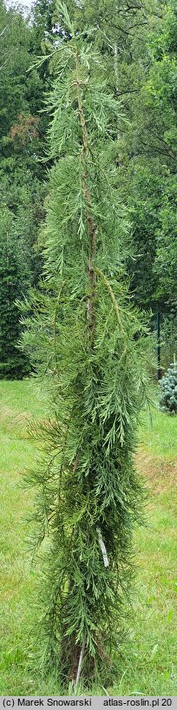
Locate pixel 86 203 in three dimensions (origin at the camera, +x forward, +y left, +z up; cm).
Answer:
(356, 1, 70)

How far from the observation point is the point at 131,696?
3.44m

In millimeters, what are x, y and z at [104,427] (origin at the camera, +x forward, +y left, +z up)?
(3598, -75, -340)

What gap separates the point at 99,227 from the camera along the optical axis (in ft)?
11.9

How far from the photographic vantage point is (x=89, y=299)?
3.65 metres

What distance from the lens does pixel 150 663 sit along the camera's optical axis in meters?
4.32

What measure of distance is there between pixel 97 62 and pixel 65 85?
22 centimetres

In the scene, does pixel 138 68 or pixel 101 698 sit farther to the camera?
pixel 138 68

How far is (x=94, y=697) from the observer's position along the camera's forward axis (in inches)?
128

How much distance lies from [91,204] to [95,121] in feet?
1.45

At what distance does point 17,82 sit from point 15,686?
36.2 meters

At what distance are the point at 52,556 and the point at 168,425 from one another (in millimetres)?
7813

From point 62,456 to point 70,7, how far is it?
928 inches

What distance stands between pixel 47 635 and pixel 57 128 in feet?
8.06

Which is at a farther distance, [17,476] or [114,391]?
[17,476]

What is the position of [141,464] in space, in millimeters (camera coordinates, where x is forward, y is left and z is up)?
(9586, -666, -1371)

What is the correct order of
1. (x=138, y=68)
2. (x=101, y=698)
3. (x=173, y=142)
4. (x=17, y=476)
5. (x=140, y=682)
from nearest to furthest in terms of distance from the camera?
(x=101, y=698) < (x=140, y=682) < (x=17, y=476) < (x=173, y=142) < (x=138, y=68)

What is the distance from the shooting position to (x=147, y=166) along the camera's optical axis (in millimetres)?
23031

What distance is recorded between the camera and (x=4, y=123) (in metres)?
36.6

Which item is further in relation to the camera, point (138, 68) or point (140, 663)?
point (138, 68)

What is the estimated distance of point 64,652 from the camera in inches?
149

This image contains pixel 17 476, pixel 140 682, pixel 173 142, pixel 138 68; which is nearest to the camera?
pixel 140 682

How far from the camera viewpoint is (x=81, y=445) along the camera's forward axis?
11.8 feet
